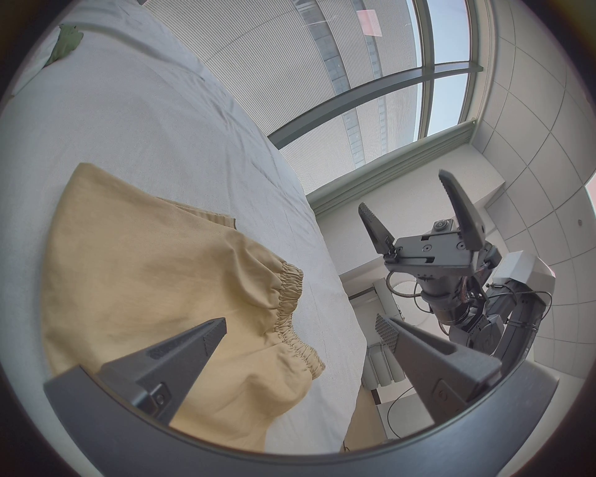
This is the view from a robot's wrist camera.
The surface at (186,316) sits 0.096 meters from the camera.
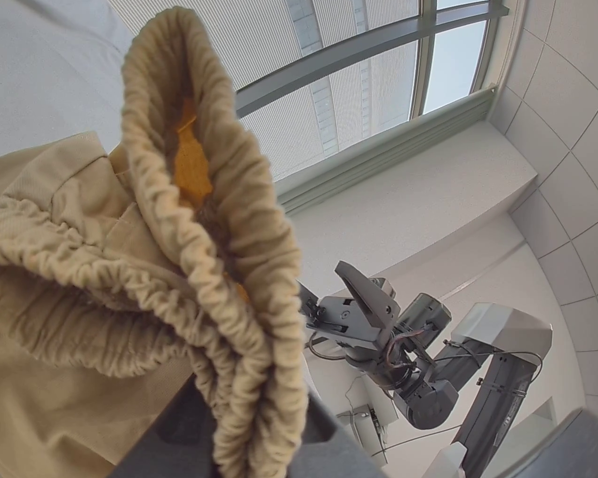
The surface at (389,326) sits 0.231 meters from the camera.
